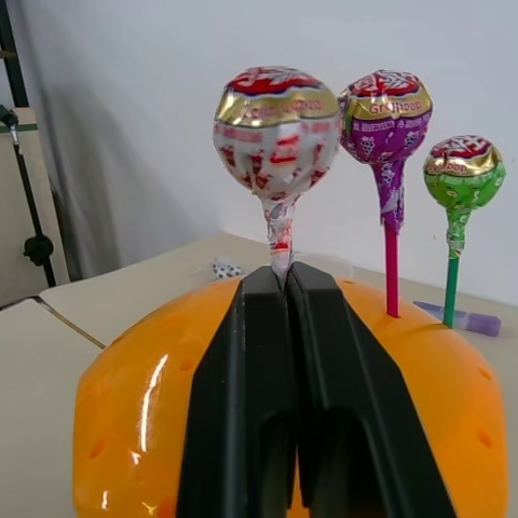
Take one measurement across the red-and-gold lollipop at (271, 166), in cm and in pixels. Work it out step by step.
Actual size ≈ 2.4 cm
Edge pixels: (213, 143), (314, 184)
Size in pixels = √((314 - 213)² + (184 - 143)²) = 109 px
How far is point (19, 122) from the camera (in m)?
0.856
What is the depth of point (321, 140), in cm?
8.9
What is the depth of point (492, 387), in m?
0.148
